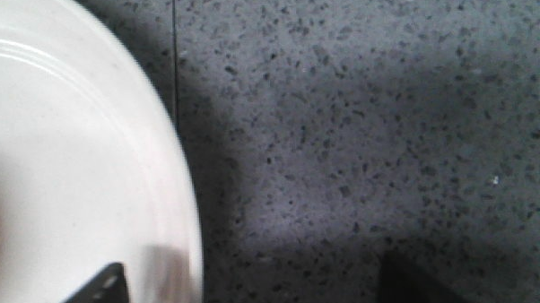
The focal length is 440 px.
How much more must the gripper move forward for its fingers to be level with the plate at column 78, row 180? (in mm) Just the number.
36
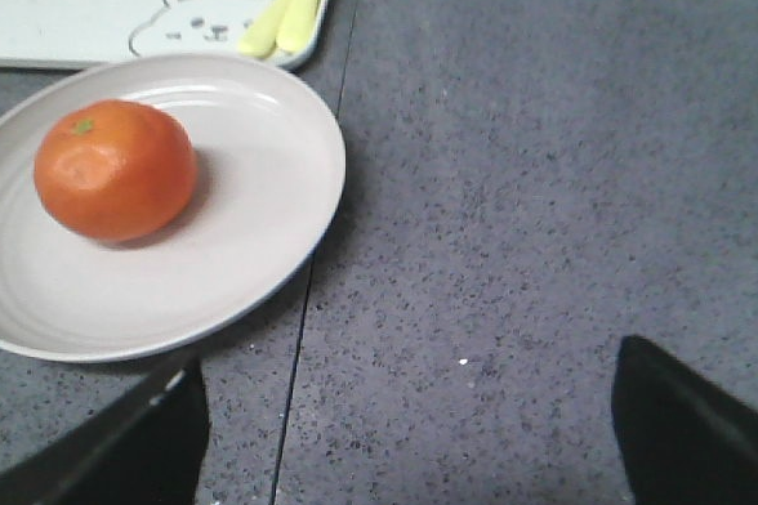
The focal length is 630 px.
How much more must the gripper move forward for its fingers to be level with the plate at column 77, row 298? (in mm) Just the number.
170
